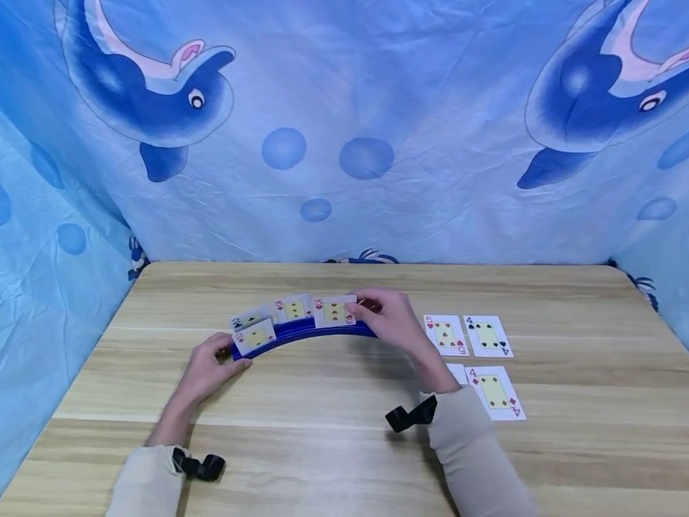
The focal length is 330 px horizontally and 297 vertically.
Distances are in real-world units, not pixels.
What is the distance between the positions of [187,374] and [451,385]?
36.5cm

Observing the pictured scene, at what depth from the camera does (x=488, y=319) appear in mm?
619

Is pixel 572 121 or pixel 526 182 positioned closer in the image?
pixel 572 121

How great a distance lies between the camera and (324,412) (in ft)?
1.625

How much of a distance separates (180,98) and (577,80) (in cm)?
53.5

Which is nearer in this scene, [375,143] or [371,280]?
[375,143]

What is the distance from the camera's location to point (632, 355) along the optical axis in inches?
22.85

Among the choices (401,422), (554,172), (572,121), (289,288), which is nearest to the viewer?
(401,422)

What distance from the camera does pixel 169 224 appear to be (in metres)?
0.645

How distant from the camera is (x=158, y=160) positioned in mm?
530

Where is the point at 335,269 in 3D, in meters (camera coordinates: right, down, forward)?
(-0.019, 0.025, 0.711)

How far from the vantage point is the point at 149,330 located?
0.587 meters

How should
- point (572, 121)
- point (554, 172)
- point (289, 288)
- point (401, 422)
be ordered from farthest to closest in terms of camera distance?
point (289, 288)
point (554, 172)
point (572, 121)
point (401, 422)

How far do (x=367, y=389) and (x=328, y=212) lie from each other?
0.344 meters

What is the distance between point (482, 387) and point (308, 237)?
41.7cm

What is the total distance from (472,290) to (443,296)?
0.206 feet

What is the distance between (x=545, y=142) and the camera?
0.516m

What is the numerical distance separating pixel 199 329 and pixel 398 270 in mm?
415

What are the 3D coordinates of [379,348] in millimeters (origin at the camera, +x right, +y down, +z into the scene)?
(59, 169, 571)

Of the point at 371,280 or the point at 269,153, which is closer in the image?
the point at 269,153

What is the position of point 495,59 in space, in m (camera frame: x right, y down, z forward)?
(0.190, -0.279, 0.432)

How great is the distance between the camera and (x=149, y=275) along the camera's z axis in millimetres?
681

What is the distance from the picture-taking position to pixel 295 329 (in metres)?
0.565
